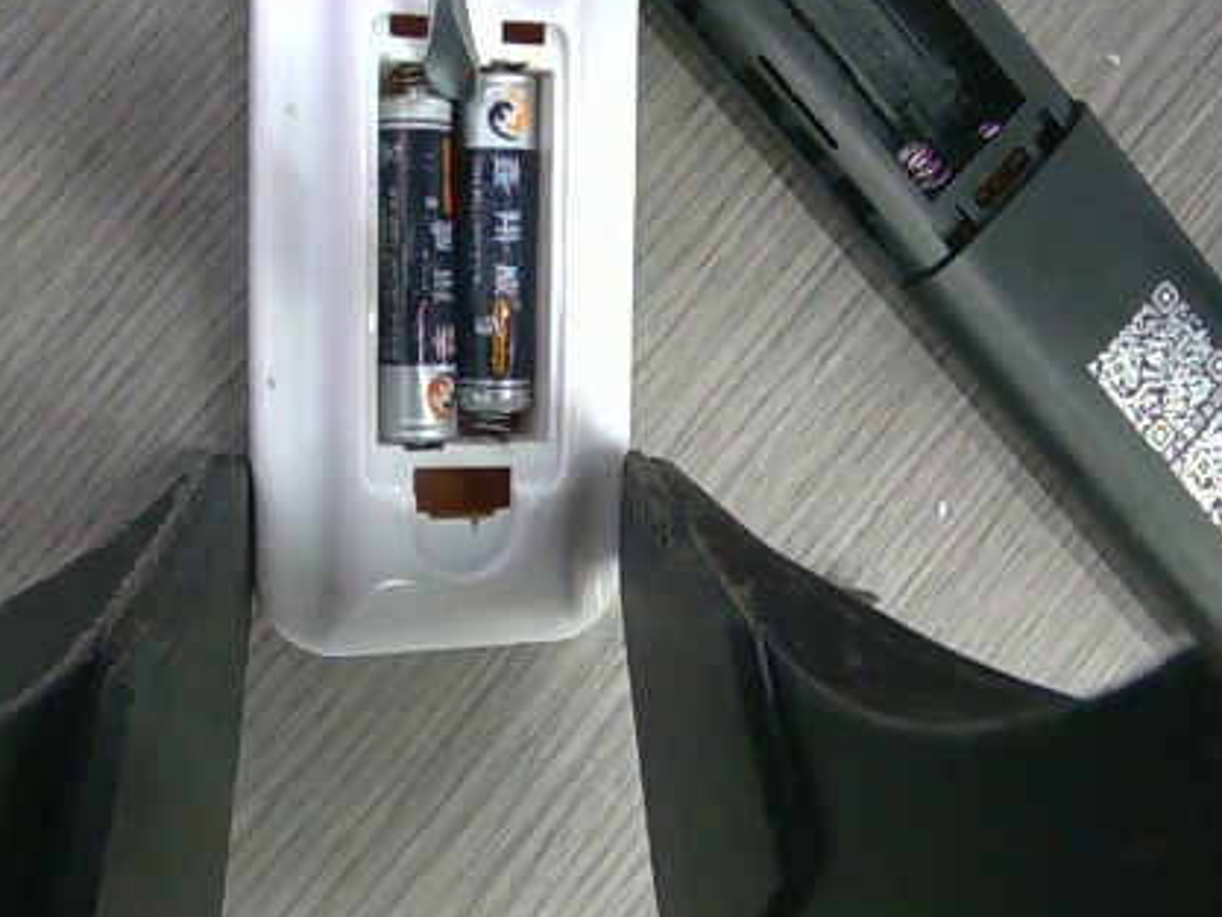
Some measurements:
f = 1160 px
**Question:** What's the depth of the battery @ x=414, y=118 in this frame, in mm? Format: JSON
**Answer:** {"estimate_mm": 138}

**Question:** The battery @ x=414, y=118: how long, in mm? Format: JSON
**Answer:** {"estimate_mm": 45}

